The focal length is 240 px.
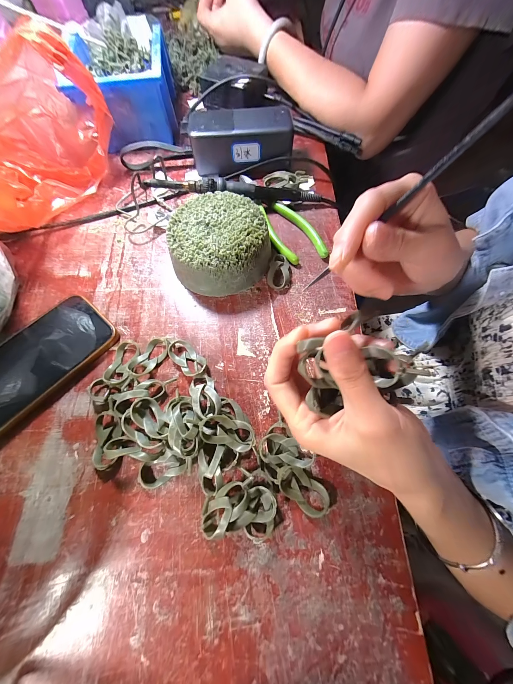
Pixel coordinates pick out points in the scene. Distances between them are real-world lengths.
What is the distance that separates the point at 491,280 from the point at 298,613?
268mm

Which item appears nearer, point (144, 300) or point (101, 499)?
point (101, 499)

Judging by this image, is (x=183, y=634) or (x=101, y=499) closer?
(x=183, y=634)

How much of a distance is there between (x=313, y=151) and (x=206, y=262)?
287 mm

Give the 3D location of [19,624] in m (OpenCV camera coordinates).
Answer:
(-0.158, 0.188, 0.158)

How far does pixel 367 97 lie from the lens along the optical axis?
316mm

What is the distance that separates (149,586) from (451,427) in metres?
0.27

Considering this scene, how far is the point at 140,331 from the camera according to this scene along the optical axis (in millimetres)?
242

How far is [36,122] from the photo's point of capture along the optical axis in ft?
1.03

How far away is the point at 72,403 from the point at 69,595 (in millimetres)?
134

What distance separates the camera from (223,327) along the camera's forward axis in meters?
0.24

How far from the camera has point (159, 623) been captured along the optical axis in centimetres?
15.8

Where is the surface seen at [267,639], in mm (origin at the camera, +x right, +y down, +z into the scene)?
(7, 193, 154)

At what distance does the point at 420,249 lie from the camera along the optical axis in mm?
139

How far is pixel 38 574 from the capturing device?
16.9 cm

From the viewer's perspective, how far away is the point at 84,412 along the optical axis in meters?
0.21

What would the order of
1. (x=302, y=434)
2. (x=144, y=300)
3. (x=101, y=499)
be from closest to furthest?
(x=302, y=434) → (x=101, y=499) → (x=144, y=300)

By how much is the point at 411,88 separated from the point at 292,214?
8.62 inches

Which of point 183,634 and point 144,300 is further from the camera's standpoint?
point 144,300

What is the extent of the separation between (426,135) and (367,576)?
2.131ft

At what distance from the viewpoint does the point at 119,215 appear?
303mm

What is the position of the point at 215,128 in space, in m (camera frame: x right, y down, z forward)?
(-0.050, -0.259, 0.290)

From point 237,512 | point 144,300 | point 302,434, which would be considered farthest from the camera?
point 144,300
